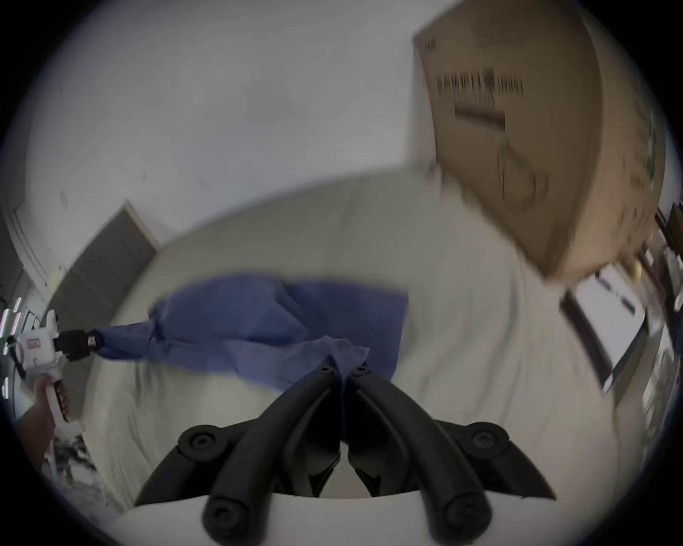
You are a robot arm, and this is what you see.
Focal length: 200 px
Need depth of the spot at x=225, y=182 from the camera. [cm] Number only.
68.6
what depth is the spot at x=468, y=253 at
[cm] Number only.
26.1
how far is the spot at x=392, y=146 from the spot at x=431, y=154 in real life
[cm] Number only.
14.8
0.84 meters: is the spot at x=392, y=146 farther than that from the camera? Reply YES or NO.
NO
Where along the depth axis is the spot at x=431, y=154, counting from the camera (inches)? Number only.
24.0
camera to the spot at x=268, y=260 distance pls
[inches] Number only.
14.4
